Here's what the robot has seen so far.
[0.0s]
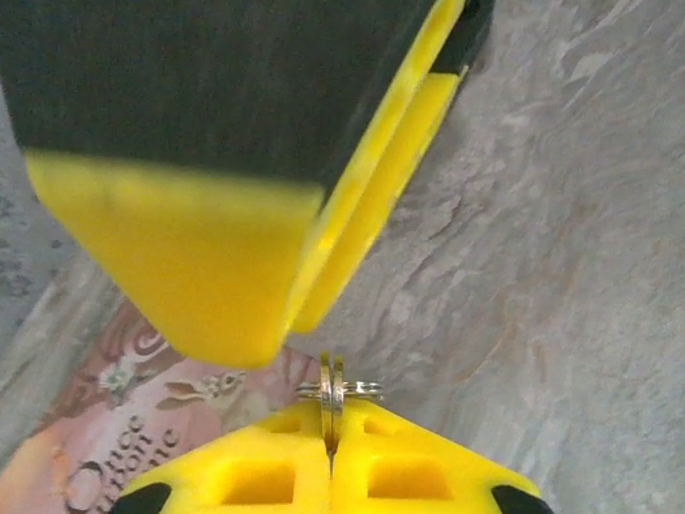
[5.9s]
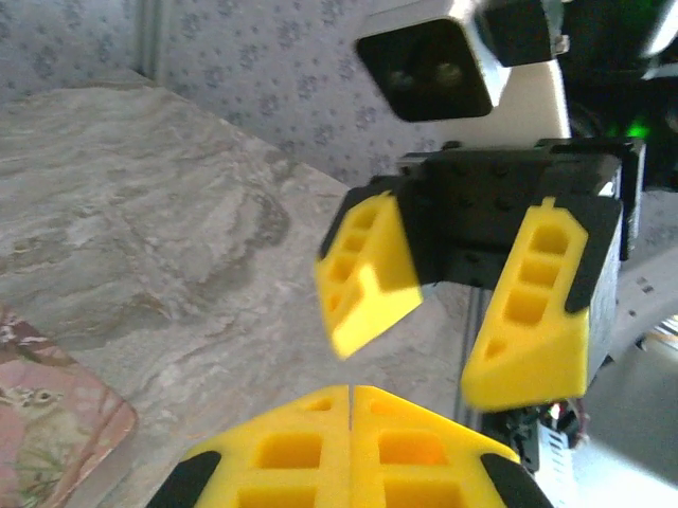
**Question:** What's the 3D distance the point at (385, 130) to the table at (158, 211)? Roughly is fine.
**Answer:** 398 millimeters

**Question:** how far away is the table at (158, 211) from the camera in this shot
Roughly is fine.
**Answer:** 527 millimeters

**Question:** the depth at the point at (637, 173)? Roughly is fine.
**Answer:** 143 millimeters

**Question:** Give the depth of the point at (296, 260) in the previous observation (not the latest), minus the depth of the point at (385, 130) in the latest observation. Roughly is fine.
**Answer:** -668 millimeters

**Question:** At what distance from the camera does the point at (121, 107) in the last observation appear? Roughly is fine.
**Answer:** 649 millimeters

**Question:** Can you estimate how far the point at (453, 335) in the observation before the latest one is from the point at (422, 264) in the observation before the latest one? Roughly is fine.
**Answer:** 59 millimeters

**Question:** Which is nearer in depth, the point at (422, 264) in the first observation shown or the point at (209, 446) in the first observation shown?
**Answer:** the point at (209, 446) in the first observation shown

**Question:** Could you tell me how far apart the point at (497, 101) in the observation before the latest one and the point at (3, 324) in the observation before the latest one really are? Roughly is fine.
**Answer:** 530 millimeters

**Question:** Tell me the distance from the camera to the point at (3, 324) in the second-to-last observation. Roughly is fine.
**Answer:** 522 millimeters

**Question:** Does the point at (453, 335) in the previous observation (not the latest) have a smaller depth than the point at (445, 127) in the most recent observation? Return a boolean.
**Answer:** false

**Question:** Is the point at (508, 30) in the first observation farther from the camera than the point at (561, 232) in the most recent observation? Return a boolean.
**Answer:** true

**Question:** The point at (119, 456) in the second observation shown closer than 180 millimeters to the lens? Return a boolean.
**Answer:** false

